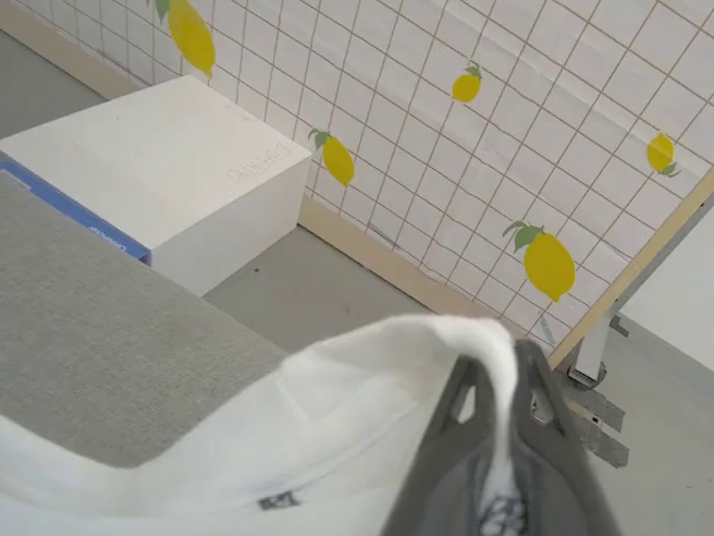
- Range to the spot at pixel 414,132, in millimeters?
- 702 millimeters
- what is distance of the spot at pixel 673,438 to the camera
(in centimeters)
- 82.5 centimeters
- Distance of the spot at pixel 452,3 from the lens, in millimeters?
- 594 millimeters
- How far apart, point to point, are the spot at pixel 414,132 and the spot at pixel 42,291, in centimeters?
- 49.3 centimeters
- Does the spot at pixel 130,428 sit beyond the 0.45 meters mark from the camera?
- no
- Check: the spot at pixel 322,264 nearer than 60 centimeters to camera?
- no
